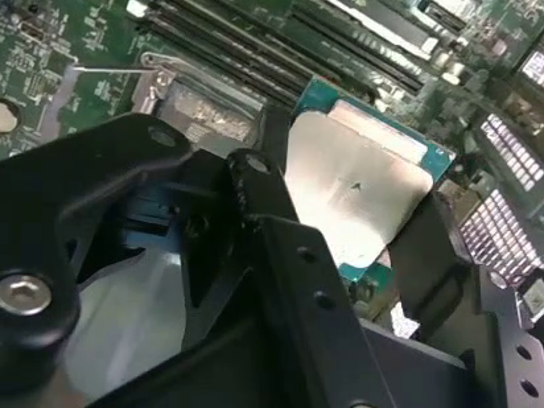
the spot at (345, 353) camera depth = 7.0 cm
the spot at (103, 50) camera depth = 31.8 cm
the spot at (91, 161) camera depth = 9.1 cm
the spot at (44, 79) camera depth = 33.0 cm
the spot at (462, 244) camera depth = 12.8 cm
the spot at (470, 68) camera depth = 30.4 cm
